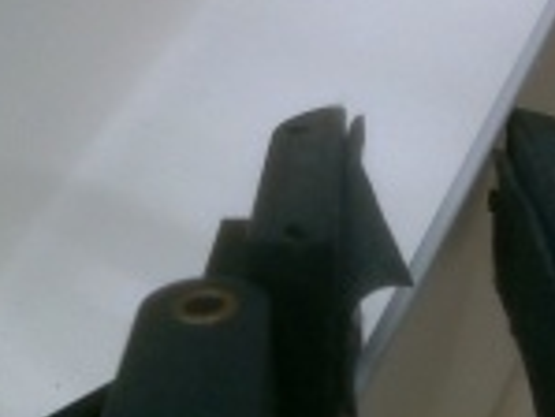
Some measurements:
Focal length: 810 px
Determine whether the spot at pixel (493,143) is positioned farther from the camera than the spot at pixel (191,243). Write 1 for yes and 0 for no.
0

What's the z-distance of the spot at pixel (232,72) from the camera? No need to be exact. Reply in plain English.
Close to 29 cm.

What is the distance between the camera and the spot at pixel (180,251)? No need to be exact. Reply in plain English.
That's 26 cm.

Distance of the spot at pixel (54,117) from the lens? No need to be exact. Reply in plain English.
Depth: 27 cm.

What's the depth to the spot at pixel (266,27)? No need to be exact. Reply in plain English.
The depth is 30 cm.

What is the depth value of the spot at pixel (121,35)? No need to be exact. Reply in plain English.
Somewhere near 28 cm.

